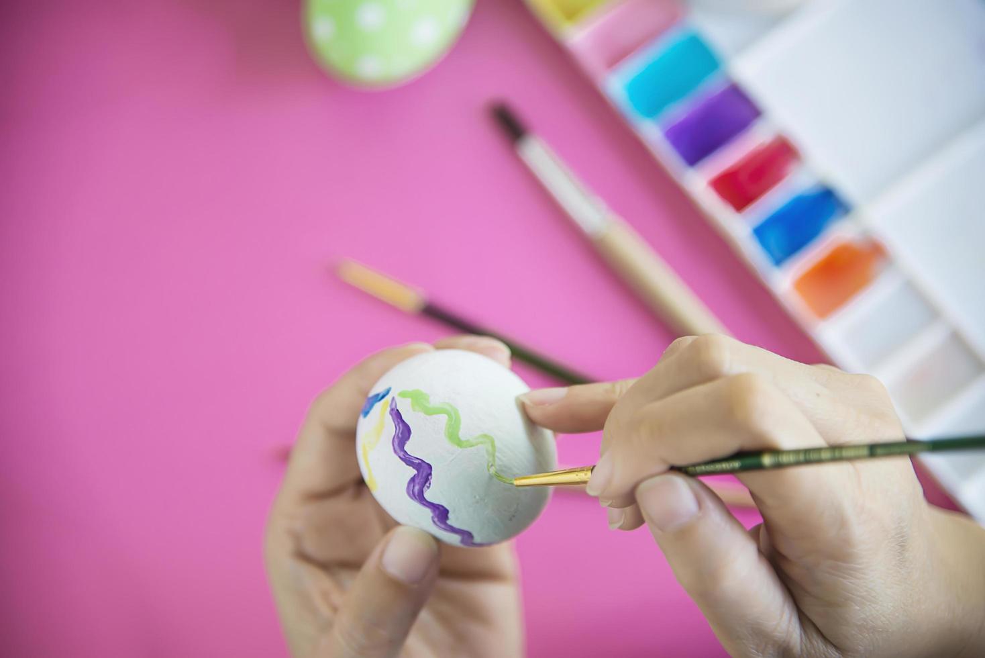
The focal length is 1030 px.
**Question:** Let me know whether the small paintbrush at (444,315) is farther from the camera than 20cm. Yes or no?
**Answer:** yes

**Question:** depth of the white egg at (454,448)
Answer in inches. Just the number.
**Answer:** 8.1

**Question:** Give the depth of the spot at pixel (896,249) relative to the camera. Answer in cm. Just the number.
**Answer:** 28.4

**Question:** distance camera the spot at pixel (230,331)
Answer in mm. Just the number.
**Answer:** 297

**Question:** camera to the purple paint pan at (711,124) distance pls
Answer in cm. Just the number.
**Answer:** 29.5

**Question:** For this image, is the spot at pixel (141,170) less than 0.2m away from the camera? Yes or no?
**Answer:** no

